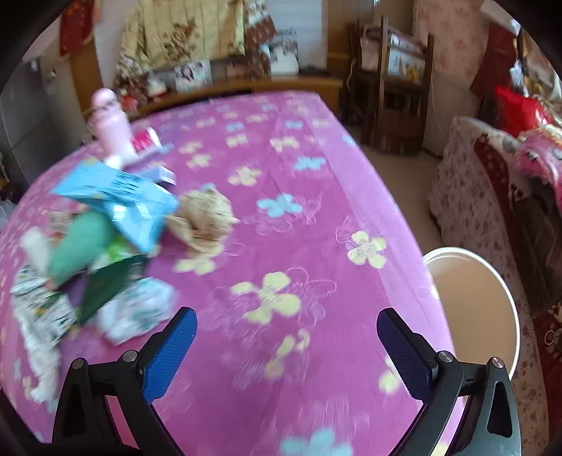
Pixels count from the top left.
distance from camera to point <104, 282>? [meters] That's 0.120 m.
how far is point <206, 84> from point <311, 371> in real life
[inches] Roughly 63.5 in in a straight line.
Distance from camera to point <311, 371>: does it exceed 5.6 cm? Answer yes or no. Yes.
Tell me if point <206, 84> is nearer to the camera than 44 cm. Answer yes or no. No.
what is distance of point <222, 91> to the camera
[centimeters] Its depth is about 103.1 cm.
